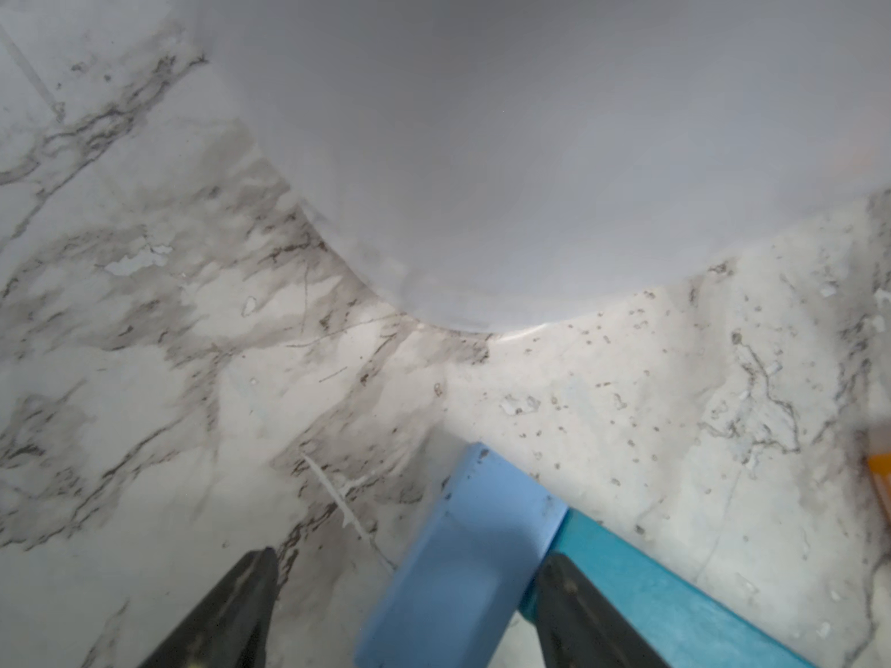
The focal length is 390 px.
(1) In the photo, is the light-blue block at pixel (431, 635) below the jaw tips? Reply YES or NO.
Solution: YES
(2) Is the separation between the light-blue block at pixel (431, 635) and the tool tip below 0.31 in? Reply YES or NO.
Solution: NO
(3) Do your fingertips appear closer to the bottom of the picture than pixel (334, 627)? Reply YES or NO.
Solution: NO
